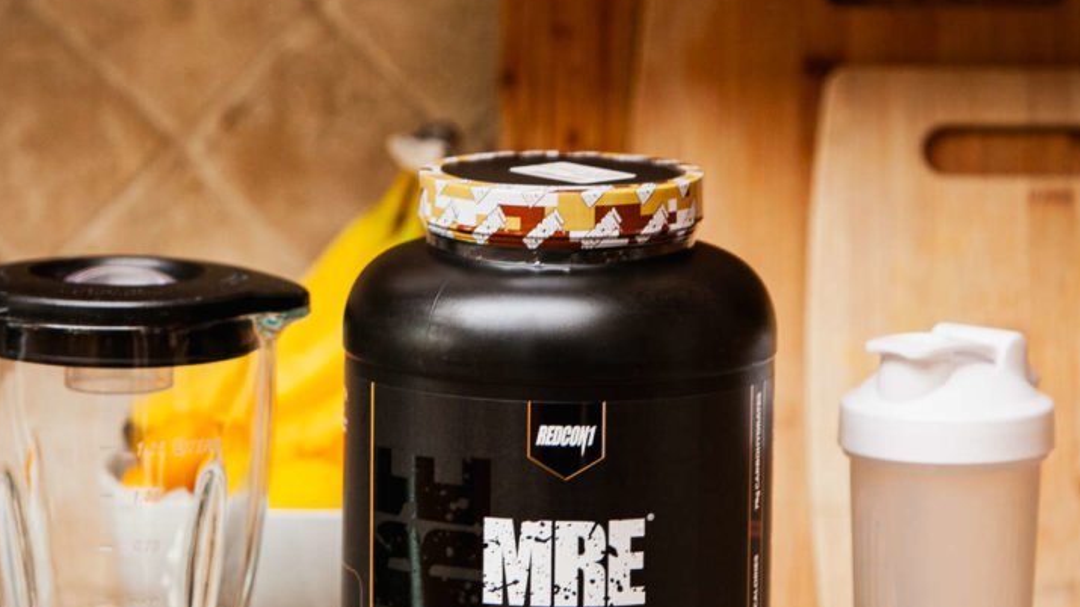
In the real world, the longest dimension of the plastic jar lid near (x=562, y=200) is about 11 centimeters.
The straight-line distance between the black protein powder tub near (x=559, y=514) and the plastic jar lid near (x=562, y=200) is 13 centimeters.
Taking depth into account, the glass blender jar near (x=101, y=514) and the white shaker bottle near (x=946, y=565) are 37 centimeters apart.
